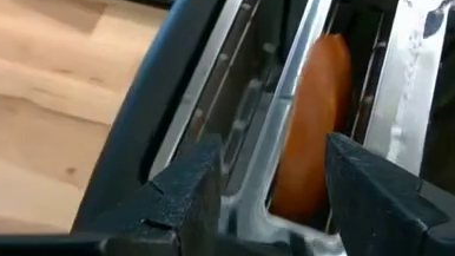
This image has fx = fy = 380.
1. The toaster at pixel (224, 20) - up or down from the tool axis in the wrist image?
Up
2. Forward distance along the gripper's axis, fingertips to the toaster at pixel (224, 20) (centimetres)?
9.9 centimetres
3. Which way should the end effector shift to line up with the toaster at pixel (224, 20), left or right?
Left
